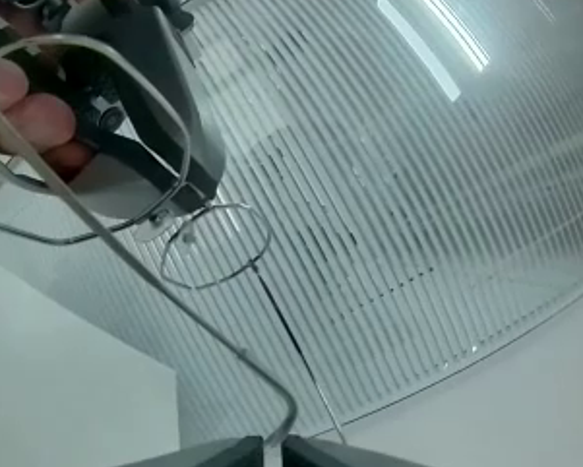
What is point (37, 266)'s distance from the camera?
642 millimetres

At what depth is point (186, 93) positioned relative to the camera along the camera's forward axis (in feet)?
0.297

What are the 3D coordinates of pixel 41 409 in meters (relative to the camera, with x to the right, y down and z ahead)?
(-0.331, 0.218, 0.263)

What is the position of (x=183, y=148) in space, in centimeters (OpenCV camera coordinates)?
(-3.5, -2.9, 9.3)

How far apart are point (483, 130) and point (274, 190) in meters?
0.453

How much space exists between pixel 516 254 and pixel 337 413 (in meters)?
0.499

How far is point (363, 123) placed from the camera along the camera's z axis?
0.579 m

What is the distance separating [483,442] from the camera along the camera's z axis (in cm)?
40.8

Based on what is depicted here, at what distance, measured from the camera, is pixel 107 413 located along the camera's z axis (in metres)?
0.354

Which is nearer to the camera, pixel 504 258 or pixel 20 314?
pixel 20 314

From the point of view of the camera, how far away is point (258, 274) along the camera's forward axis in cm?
56.9

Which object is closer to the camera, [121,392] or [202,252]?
[121,392]

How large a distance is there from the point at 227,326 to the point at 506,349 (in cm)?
56.5

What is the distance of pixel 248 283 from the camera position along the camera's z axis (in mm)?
571

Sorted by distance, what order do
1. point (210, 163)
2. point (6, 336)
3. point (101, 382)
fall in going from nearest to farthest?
1. point (210, 163)
2. point (6, 336)
3. point (101, 382)

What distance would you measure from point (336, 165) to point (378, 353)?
0.380 m

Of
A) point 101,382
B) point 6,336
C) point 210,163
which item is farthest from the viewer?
point 101,382

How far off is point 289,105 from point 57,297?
2.415 feet

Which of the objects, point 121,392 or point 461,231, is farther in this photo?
point 461,231

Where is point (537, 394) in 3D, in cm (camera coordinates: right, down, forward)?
(48.5, 28.5, 41.9)

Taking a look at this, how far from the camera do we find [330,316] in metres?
0.553

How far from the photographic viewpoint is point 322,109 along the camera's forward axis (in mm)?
587

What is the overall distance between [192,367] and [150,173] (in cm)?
58.7
